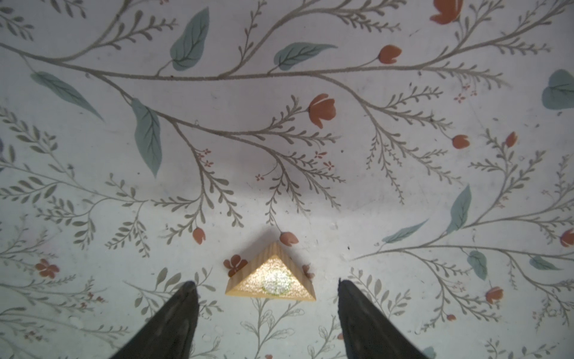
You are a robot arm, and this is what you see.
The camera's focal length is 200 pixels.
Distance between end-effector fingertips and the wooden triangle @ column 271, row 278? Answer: 1 inch
